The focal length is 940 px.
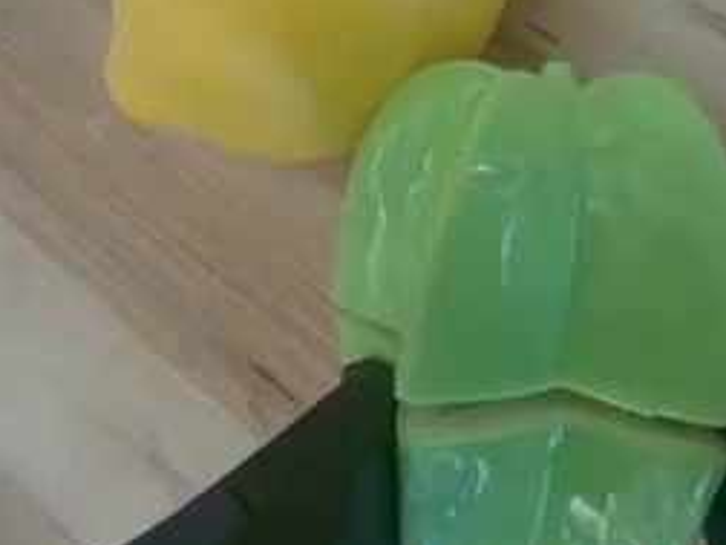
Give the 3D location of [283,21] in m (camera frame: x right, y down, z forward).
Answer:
(-0.008, -0.028, 0.103)

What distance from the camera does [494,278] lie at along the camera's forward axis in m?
0.087

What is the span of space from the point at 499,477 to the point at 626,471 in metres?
0.012

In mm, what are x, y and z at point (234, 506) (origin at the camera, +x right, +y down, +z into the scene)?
(-9, 17, 72)

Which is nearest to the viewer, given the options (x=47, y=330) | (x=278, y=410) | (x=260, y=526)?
(x=260, y=526)

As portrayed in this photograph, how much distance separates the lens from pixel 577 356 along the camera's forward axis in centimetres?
8.7

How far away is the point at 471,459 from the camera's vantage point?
0.296 feet

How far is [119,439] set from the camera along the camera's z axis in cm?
17.5

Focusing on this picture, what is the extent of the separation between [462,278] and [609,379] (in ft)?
0.055

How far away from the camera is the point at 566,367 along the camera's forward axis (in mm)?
87

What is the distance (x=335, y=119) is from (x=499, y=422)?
41 mm

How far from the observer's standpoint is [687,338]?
0.279ft

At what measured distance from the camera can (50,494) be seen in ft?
0.606

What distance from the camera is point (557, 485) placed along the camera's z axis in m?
0.089

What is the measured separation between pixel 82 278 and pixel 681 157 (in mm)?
120

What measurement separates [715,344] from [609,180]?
0.019m

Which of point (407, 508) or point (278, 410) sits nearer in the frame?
point (407, 508)

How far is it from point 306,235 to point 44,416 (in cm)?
6.8

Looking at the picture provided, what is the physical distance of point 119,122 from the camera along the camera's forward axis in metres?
0.164

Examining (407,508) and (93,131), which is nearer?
(407,508)

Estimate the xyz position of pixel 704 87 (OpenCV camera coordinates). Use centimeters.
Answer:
(4.5, -2.4, 11.8)

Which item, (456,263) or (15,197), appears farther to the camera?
(15,197)

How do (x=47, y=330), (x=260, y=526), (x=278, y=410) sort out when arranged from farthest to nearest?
(x=47, y=330) > (x=278, y=410) > (x=260, y=526)
